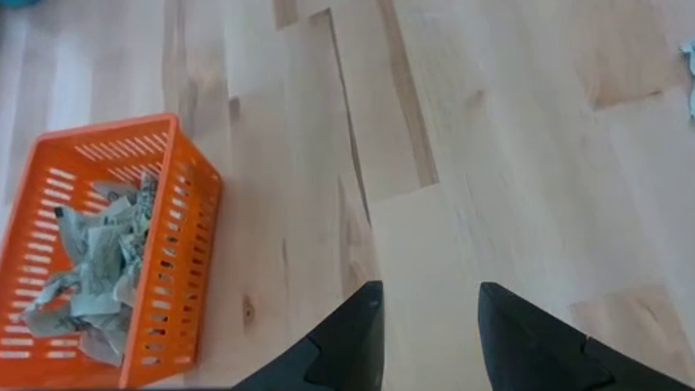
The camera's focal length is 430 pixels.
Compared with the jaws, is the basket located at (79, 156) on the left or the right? left
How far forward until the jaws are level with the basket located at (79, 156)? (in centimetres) 17.8
